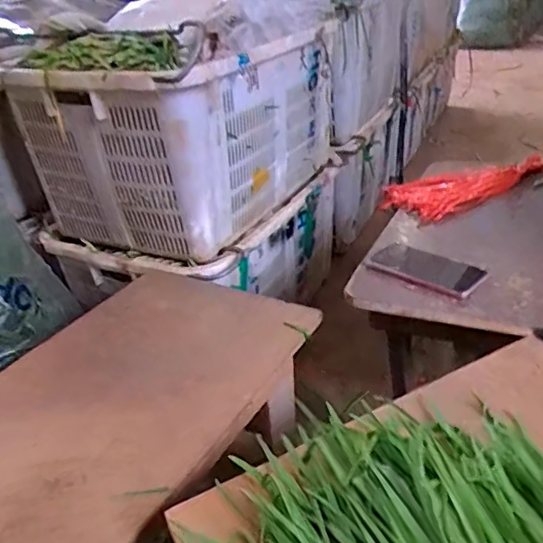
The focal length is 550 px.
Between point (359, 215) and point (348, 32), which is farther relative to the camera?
point (359, 215)

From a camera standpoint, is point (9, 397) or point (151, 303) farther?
point (151, 303)

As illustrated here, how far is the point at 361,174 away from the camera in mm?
1726

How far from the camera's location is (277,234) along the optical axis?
48.36 inches

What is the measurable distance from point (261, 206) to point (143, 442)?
0.650 m

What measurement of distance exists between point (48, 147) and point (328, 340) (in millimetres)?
786

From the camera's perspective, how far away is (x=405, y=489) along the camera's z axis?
447mm

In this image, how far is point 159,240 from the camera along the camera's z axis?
1109 mm

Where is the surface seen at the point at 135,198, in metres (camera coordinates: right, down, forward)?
(-0.264, -0.143, 1.079)

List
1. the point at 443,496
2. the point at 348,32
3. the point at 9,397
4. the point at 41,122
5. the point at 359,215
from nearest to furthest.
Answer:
the point at 443,496
the point at 9,397
the point at 41,122
the point at 348,32
the point at 359,215

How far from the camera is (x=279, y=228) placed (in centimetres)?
121.0

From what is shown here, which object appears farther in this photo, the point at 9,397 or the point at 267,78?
the point at 267,78

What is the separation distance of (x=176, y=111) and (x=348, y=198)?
82.5cm

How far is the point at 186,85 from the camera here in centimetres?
90.7

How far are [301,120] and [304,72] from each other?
10.5 cm

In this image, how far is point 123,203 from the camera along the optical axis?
1074mm

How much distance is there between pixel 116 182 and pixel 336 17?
744 millimetres

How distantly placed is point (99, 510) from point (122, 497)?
0.081 ft

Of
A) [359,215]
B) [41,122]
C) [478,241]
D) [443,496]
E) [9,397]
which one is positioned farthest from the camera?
[359,215]

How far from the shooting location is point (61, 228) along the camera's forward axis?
3.728ft

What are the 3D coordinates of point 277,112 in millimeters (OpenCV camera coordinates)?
(14, -335, 1162)

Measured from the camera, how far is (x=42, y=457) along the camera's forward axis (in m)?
0.647

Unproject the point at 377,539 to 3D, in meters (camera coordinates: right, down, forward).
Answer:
(0.080, 0.202, 0.408)
